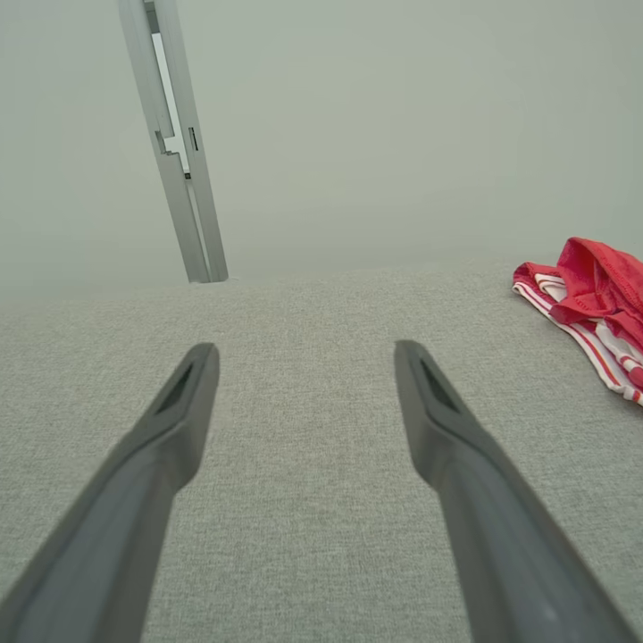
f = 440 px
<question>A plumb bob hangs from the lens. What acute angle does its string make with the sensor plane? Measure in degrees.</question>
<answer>33</answer>
